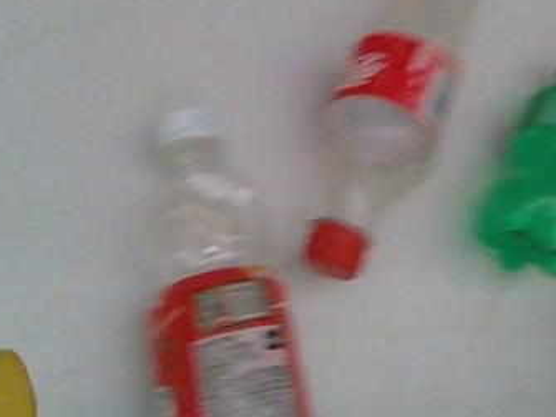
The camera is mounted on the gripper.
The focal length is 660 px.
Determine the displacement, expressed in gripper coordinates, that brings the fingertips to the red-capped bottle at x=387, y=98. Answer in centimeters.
In the tool frame, the offset from the fingertips to the red-capped bottle at x=387, y=98 is 1.7 cm to the right, 5.1 cm down and 23.2 cm forward.
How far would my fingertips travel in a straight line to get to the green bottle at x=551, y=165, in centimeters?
From the fingertips, the distance to the green bottle at x=551, y=165 comes to 29.0 cm.
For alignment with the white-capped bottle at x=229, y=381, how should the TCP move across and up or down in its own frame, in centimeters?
To center the white-capped bottle at x=229, y=381 on the tool axis, the gripper moves 4.6 cm to the left and 11.5 cm down.
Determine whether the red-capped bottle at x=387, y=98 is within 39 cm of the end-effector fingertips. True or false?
true
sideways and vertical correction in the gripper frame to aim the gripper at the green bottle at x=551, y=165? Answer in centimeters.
The in-plane displacement from the gripper axis to the green bottle at x=551, y=165 amounts to 11.0 cm to the right and 9.7 cm down.
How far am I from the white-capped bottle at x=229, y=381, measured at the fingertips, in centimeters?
The white-capped bottle at x=229, y=381 sits 16.7 cm from the gripper's fingertips.
